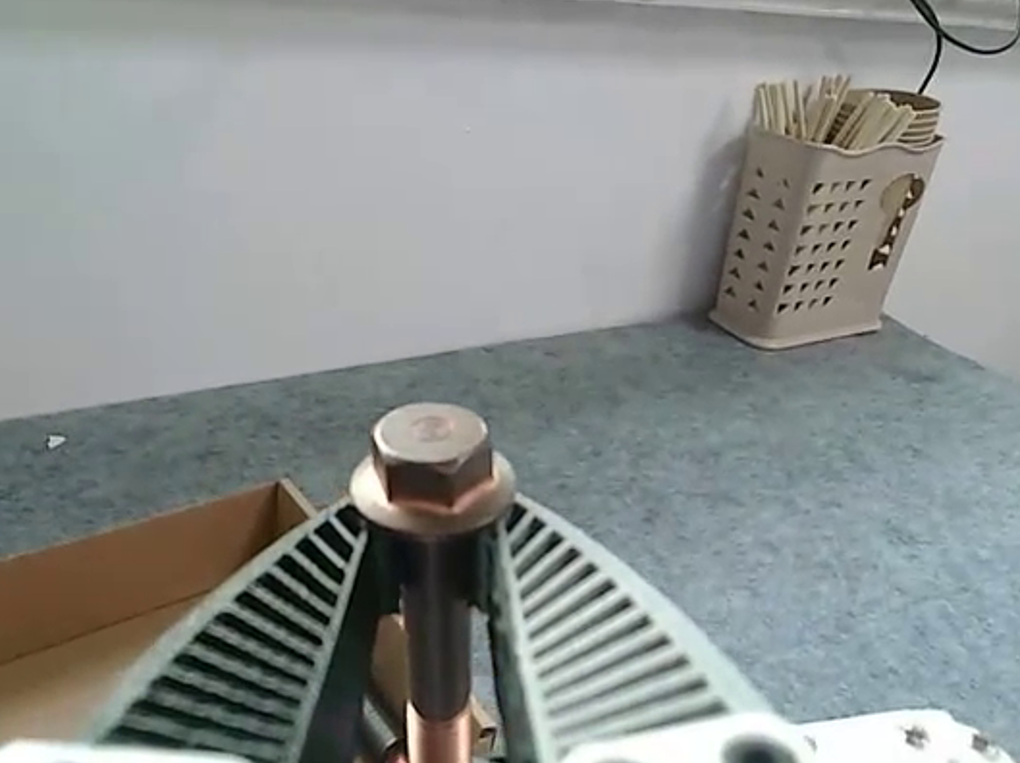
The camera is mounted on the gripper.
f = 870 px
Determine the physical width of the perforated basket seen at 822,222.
5.5 inches.
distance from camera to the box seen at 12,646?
13.0 inches.
